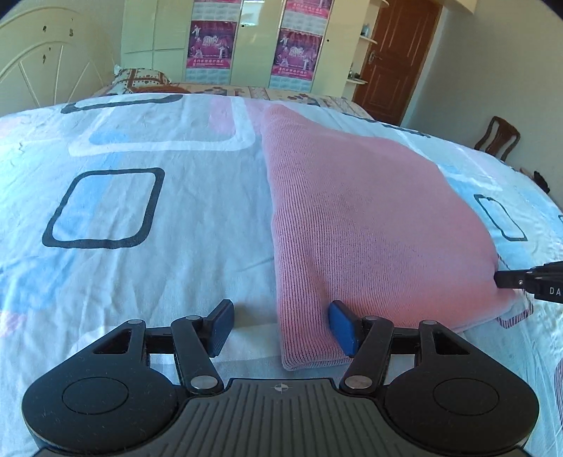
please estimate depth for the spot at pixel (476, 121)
about 1.99 meters
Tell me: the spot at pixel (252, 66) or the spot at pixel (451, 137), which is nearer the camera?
the spot at pixel (252, 66)
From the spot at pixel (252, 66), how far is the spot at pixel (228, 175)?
about 2.21 meters
